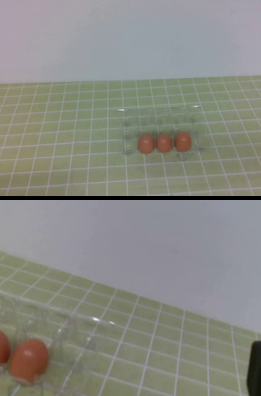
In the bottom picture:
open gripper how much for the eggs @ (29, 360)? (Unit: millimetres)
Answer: about 44 millimetres
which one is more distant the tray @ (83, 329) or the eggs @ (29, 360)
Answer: the tray
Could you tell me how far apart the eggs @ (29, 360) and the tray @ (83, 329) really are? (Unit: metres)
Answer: about 0.134 metres
